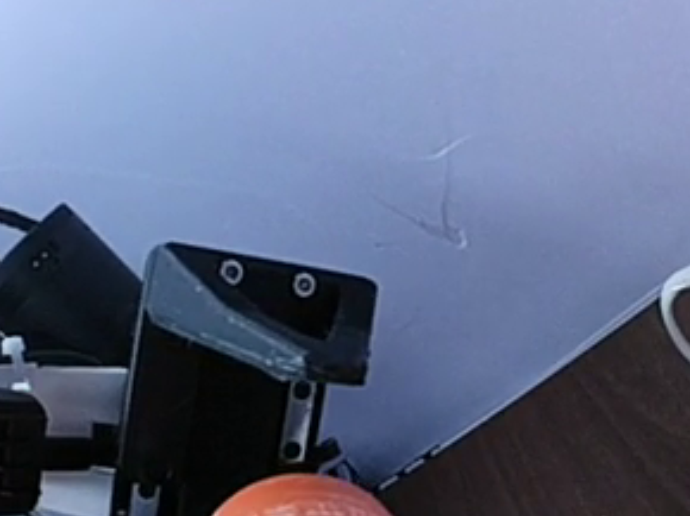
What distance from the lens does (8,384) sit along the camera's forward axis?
235 millimetres

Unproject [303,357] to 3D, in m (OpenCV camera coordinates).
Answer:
(-0.009, 0.021, 0.170)

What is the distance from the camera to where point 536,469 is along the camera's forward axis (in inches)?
24.81

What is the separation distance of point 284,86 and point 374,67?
75 mm

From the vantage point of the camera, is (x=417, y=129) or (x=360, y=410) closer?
(x=417, y=129)

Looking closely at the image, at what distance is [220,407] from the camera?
24.4 cm

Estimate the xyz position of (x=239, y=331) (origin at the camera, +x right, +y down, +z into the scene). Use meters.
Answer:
(-0.024, 0.017, 0.184)

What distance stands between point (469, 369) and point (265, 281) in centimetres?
55.4

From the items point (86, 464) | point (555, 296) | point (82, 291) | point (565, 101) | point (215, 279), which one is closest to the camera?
point (215, 279)

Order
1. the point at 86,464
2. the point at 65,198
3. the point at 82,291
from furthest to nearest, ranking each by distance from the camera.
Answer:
1. the point at 65,198
2. the point at 82,291
3. the point at 86,464

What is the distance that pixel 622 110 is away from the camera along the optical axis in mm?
696

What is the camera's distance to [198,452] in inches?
9.48

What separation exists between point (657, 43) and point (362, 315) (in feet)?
1.929

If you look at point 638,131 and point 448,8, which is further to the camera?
point 638,131

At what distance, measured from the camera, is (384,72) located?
0.650m

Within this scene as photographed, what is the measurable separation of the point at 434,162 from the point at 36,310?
17.58 inches

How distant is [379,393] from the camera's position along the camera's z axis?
0.746 metres

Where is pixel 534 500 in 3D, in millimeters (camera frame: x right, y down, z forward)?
(150, 189, 603)

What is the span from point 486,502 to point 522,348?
17.6 centimetres

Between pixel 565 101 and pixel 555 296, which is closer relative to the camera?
pixel 565 101

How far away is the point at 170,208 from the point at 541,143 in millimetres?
324

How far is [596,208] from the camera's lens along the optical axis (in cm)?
72.2

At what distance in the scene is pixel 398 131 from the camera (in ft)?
2.195
